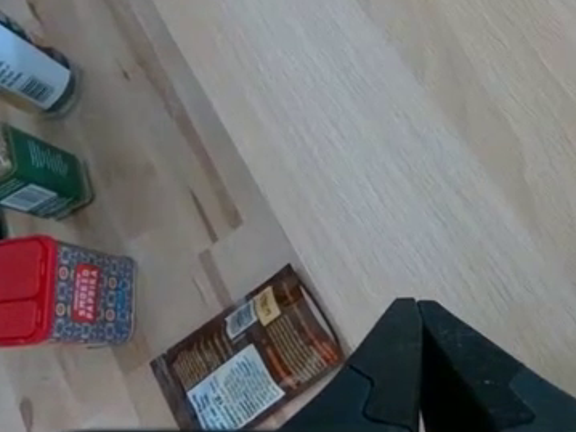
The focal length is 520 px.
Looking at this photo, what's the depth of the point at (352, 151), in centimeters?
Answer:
20.6
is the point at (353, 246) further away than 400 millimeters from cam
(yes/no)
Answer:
No.
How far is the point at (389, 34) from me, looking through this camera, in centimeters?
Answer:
21.2
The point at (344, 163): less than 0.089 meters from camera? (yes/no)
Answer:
No.
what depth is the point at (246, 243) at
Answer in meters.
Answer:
0.381
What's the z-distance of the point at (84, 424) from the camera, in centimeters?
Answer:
39.5
